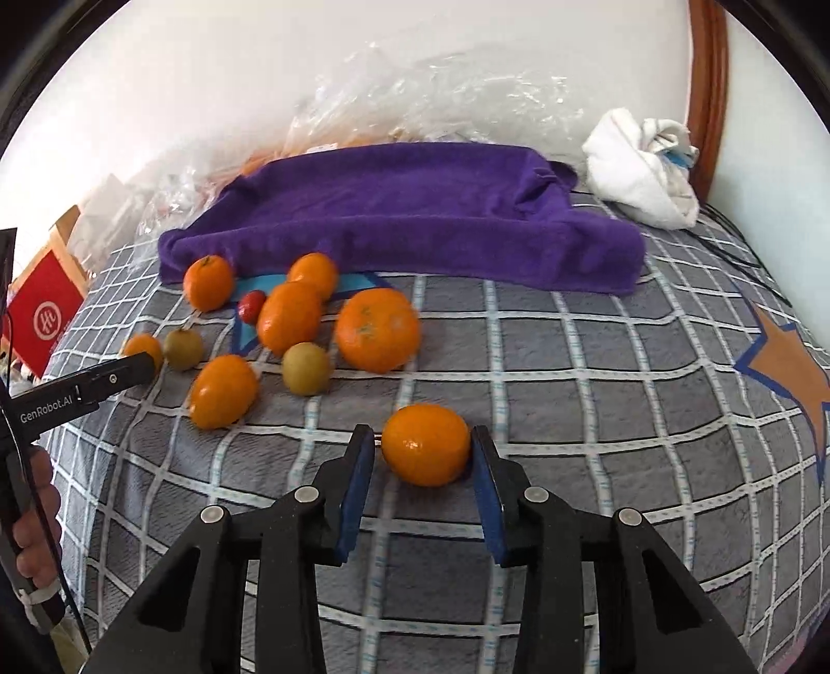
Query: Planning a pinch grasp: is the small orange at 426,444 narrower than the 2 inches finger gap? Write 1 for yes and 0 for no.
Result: 1
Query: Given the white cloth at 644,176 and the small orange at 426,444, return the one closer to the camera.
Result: the small orange
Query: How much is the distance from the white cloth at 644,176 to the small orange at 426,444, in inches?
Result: 12 inches
